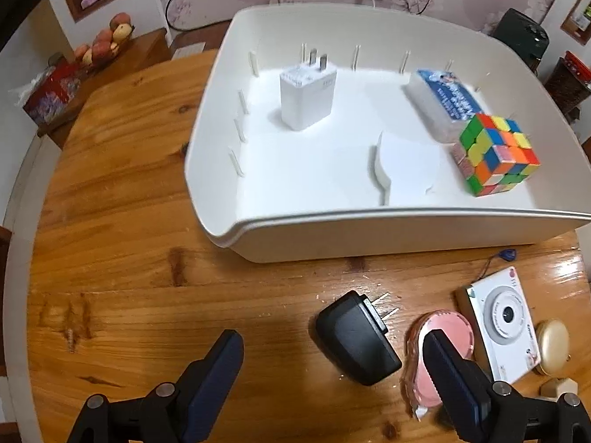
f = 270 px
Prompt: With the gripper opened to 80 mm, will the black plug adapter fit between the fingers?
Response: yes

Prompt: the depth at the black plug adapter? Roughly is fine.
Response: 156 mm

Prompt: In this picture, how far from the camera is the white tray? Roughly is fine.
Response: 202 mm

